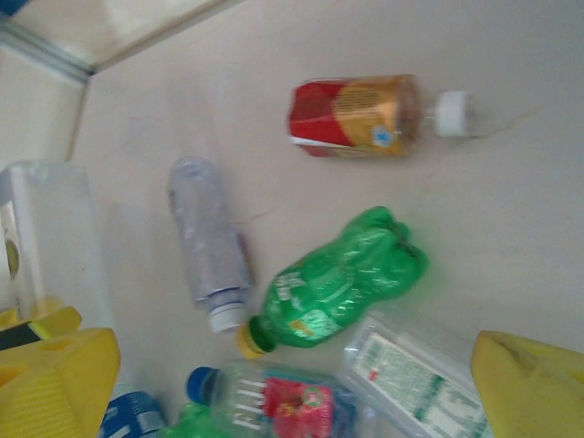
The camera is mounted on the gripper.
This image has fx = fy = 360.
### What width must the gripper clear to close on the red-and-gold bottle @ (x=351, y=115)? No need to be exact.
Approximately 0.06 m

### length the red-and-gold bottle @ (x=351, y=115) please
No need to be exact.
Approximately 0.13 m

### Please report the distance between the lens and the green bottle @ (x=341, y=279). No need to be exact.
Approximately 0.23 m

